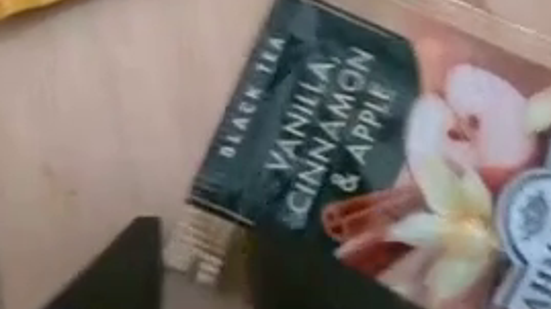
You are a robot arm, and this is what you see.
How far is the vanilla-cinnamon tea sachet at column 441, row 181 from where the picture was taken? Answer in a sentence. Along the camera's viewing axis, the vanilla-cinnamon tea sachet at column 441, row 181 is 4.4 inches out.
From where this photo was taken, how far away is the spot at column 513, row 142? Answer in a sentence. The camera depth at the spot at column 513, row 142 is 4.6 inches.
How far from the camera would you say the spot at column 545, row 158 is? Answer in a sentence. From the lens, the spot at column 545, row 158 is about 4.7 inches away.
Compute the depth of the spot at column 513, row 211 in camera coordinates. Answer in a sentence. The estimated depth of the spot at column 513, row 211 from the camera is 4.5 inches.
